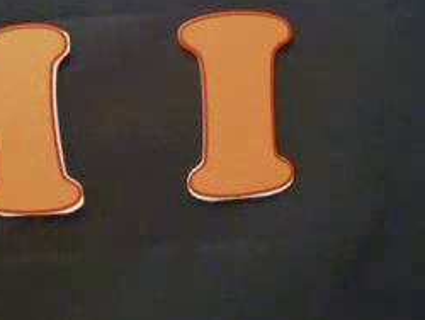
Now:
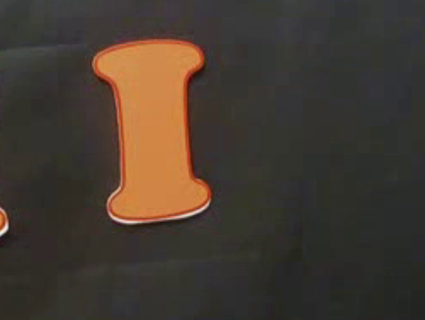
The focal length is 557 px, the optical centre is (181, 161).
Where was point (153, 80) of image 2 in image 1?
[239, 53]
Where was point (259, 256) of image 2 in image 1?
[338, 238]
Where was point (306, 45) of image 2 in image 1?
[394, 23]
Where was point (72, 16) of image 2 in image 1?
out of view
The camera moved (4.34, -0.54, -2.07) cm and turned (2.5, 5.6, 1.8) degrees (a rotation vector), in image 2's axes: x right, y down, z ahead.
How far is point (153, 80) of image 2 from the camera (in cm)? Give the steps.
In image 1: (239, 53)
Lens distortion: too large to triangulate
Estimated depth ≈ 81.0 cm
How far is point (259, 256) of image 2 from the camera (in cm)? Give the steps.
In image 1: (338, 238)
Lens distortion: too large to triangulate
Estimated depth ≈ 86.0 cm
